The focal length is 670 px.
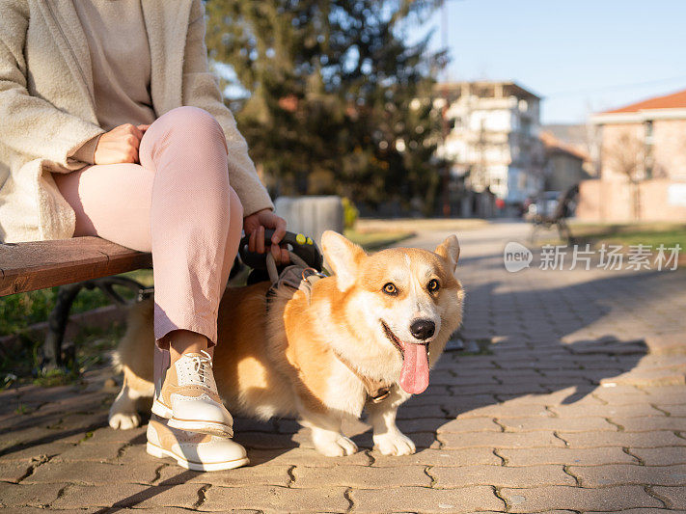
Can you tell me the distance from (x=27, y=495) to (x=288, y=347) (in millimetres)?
992

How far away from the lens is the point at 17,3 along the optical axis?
7.81 feet

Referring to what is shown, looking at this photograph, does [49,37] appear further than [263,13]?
No

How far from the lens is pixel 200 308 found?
1.99m

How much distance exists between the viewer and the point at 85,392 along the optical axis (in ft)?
11.0

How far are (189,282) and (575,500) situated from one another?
1315 millimetres

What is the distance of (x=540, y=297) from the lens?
689 cm

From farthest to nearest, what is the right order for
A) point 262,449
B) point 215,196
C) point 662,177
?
1. point 662,177
2. point 262,449
3. point 215,196

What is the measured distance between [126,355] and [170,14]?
4.68 feet

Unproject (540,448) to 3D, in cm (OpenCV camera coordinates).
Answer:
(74, 71, 250)

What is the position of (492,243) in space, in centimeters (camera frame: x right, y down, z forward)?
(340, -31, 1525)

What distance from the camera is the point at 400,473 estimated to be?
2287mm

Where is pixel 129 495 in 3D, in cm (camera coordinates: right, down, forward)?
(-67, 75, 209)

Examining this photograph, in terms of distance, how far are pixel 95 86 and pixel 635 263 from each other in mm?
9017

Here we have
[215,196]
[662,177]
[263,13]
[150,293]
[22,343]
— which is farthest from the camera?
[662,177]

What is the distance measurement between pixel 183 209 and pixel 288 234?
85cm

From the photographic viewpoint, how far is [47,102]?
2.37 m

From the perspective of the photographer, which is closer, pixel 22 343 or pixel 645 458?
pixel 645 458

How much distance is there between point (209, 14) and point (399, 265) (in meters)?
21.0

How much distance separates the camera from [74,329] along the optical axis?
4.52 metres

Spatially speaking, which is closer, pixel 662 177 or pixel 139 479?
pixel 139 479

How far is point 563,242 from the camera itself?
14999 millimetres

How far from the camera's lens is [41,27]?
2.40m
